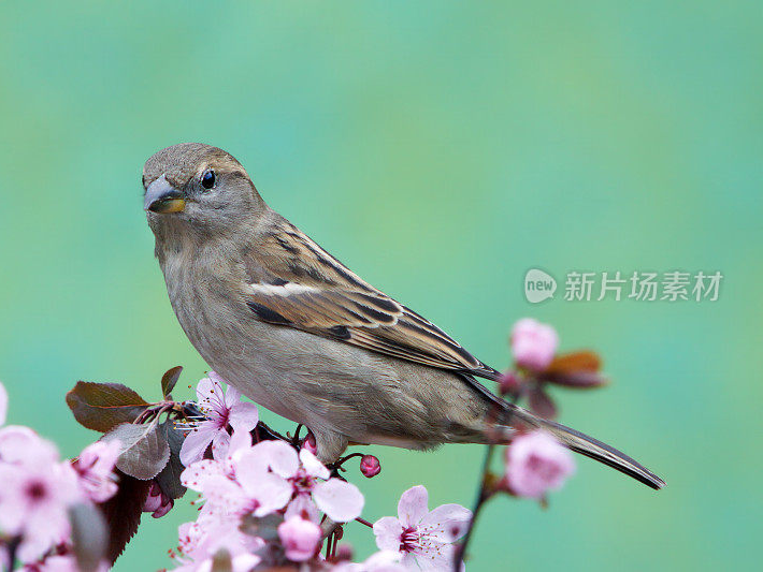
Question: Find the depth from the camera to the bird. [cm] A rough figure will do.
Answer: 30

